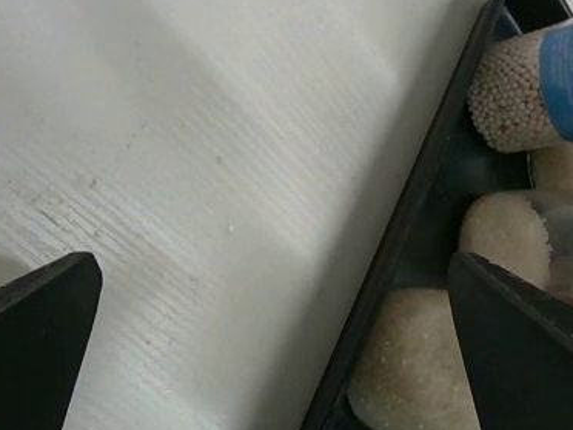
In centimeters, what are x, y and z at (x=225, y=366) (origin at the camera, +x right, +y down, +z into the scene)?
(-2.1, 5.1, 20.4)

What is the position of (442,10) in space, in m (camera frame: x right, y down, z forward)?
(0.079, -0.103, 0.298)

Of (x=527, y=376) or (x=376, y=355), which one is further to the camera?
(x=376, y=355)

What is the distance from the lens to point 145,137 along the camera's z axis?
19.0 cm

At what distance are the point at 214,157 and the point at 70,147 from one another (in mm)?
50

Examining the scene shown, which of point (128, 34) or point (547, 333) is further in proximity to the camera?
point (128, 34)

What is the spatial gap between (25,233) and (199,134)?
0.215 feet

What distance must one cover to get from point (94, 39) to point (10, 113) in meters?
0.035

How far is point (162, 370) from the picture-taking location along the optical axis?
189 millimetres

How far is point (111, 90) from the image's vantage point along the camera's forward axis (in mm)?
184

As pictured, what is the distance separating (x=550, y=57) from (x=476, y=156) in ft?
0.198

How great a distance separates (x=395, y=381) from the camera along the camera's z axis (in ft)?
0.709

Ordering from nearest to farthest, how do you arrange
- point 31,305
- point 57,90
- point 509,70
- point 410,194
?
point 31,305 < point 57,90 < point 410,194 < point 509,70

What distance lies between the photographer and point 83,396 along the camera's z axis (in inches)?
6.81

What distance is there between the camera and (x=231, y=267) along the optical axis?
20.8 cm

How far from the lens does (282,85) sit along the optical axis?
0.228 metres

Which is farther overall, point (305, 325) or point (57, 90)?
point (305, 325)

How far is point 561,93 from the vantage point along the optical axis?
266mm

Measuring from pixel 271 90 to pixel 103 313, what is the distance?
3.98 inches

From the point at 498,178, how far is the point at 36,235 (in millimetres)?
239

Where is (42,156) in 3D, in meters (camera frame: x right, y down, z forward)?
(-0.069, -0.017, 0.170)

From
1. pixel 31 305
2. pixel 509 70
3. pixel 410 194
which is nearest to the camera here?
pixel 31 305

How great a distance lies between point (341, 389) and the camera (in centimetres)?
20.9
